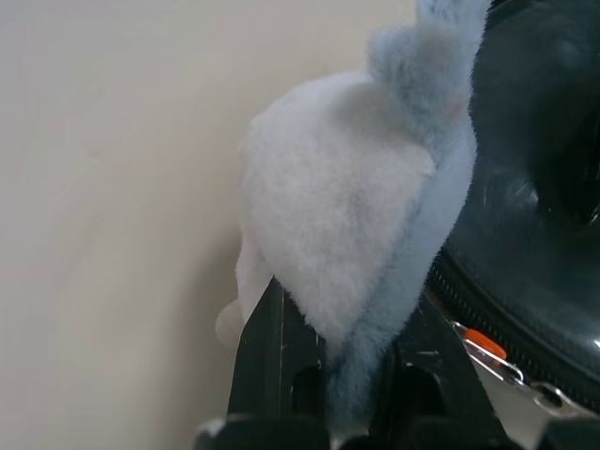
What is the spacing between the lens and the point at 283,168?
7.6cm

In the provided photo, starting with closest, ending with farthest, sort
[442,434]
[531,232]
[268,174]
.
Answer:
1. [442,434]
2. [268,174]
3. [531,232]

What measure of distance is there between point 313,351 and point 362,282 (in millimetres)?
13

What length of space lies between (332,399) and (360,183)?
3.6 centimetres

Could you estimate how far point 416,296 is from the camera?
6.8 cm

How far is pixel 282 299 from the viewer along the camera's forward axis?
6.8 centimetres

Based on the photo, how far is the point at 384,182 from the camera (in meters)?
0.06

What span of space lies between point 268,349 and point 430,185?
3.7 centimetres

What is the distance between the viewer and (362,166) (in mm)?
67

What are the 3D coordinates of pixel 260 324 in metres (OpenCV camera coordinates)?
(-0.007, 0.017, 0.067)

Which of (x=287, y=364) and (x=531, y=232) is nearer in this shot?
(x=287, y=364)

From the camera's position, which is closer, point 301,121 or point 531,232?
point 301,121

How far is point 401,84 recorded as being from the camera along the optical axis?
6.2 cm

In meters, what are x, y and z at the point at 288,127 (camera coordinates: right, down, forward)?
(-0.003, -0.020, 0.082)

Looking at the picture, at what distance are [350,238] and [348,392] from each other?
25 millimetres

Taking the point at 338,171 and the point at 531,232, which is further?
the point at 531,232

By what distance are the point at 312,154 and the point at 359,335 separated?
3.4 cm

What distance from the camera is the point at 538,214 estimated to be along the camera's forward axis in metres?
0.12

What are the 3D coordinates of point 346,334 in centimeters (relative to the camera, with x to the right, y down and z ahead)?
(0.8, 1.8, 6.5)

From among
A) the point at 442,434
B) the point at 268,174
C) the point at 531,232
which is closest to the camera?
the point at 442,434

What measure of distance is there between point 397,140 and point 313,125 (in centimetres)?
1.9

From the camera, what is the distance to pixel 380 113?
0.220 feet

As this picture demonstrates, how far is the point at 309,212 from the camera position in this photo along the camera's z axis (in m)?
0.07
